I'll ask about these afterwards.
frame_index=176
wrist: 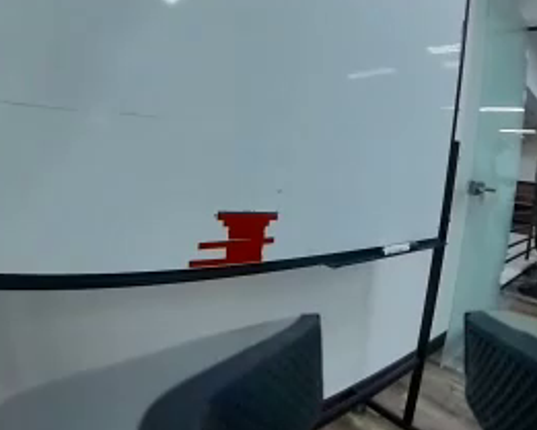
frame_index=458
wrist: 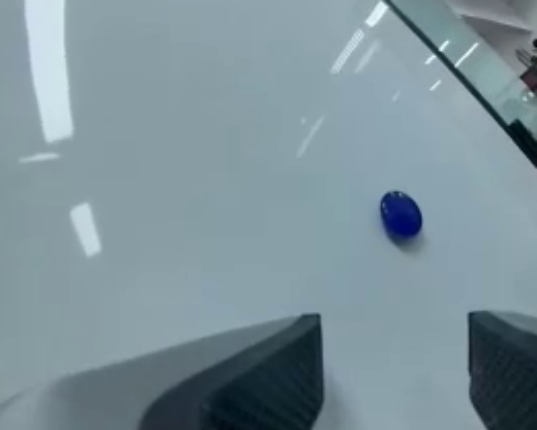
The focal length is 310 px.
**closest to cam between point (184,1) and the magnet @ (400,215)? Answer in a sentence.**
The magnet @ (400,215) is the nearer one.

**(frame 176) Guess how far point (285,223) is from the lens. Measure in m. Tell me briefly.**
Roughly 0.557 m from the viewpoint.

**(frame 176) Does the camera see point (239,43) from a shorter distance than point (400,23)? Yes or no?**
yes

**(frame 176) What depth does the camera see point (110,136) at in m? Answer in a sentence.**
It's about 0.402 m away.

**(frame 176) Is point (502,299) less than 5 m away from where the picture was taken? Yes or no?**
yes

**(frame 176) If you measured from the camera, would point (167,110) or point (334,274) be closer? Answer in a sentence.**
Point (167,110) is nearer the lens.

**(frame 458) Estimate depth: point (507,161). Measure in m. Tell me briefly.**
Approximately 0.265 m.

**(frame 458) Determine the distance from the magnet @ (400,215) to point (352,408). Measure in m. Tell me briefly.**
Best guess: 0.103 m.

